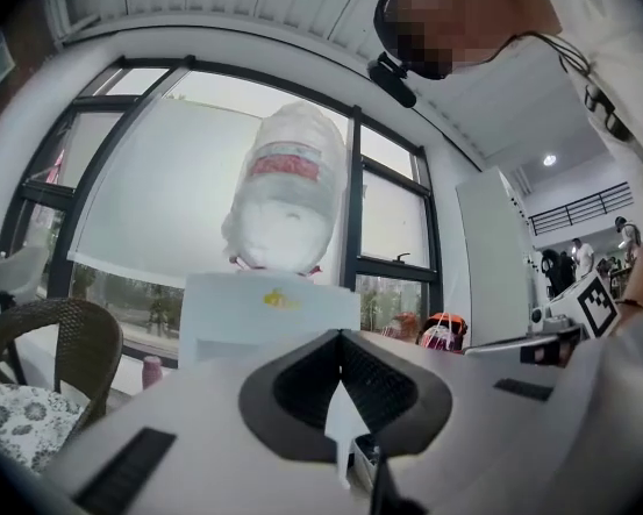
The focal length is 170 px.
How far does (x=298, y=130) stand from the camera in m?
0.365

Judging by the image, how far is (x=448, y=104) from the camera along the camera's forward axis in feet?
4.033

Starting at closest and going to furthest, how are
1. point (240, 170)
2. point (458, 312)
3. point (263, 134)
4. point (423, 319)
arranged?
point (263, 134) < point (240, 170) < point (458, 312) < point (423, 319)

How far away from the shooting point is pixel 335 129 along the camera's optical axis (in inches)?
16.87

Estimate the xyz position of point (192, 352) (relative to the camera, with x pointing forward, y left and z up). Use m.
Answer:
(0.206, 0.185, -0.137)

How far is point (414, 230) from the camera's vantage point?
1.355 meters

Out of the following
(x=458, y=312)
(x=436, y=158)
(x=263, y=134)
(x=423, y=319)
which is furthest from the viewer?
(x=436, y=158)

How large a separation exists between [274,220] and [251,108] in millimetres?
1350

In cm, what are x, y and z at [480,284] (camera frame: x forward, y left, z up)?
(98.8, -115.2, -21.3)

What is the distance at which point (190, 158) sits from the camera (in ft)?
2.740

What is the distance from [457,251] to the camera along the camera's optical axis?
1194mm

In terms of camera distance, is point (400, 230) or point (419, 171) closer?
point (400, 230)

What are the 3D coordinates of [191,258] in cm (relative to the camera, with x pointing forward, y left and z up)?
(78.8, 66.0, -1.3)

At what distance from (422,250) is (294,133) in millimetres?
1384

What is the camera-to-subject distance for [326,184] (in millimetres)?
394

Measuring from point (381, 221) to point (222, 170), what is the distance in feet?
3.639

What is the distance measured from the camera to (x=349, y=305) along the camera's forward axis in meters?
0.309

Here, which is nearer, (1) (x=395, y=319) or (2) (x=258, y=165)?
(2) (x=258, y=165)

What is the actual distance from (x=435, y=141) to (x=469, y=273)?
149.6 centimetres

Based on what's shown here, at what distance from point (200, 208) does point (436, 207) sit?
73.37 inches

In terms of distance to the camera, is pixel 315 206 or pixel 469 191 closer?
pixel 315 206

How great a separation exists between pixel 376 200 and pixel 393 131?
41.27 inches

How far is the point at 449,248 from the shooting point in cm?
126.6
